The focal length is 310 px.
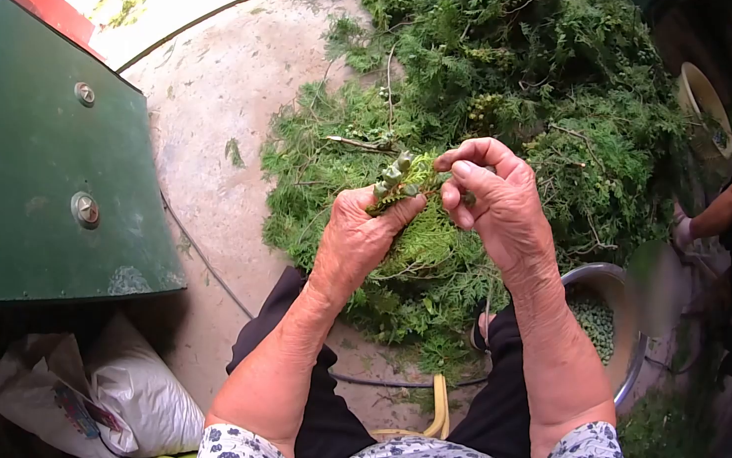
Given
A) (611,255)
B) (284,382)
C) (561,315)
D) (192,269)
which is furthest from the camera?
(192,269)

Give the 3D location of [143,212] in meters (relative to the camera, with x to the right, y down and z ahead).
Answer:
(-0.600, -0.044, 0.663)

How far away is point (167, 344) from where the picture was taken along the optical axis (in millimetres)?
777

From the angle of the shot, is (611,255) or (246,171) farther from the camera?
(246,171)

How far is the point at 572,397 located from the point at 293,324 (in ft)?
0.91

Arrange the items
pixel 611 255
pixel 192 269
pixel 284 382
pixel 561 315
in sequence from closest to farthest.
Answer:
pixel 561 315 < pixel 284 382 < pixel 611 255 < pixel 192 269

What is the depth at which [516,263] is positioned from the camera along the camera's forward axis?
23.2 centimetres

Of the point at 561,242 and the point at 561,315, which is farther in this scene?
the point at 561,242

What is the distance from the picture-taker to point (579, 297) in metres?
0.65

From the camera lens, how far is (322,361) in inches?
15.27

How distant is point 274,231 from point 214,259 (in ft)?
0.70

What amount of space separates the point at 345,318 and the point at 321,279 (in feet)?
1.63

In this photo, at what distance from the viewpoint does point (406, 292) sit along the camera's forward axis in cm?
69.4

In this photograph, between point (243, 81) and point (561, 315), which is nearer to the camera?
point (561, 315)

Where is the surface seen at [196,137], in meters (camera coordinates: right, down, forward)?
(-0.539, -0.291, 0.833)

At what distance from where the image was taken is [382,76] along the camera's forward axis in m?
0.77

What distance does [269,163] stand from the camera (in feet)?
2.60

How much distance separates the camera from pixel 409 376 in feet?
2.35

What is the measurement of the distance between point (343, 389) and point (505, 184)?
700 mm

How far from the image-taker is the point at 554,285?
0.717 ft

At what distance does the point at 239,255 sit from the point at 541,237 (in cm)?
75.0

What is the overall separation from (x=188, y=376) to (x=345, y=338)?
0.53m

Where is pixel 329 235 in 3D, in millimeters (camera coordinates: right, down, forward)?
(-31, 5, 256)
